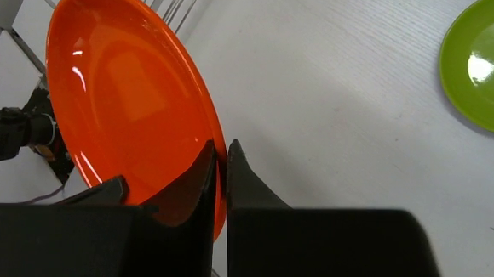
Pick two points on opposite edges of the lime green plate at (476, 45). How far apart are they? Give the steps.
True size ≈ 12.4 cm
Edge pixels: (475, 2), (475, 122)
Apparent size = 122 − 2 = 120 px
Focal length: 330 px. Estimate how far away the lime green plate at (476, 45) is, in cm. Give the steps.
Depth = focal length × true size ÷ apparent size = 330 × 12.4 ÷ 120 = 34.1 cm
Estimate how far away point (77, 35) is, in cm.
19.9
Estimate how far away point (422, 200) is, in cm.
37.7
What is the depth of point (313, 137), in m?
0.44
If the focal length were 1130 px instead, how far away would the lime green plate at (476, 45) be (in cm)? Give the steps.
Depth = focal length × true size ÷ apparent size = 1130 × 12.4 ÷ 120 = 116.8 cm
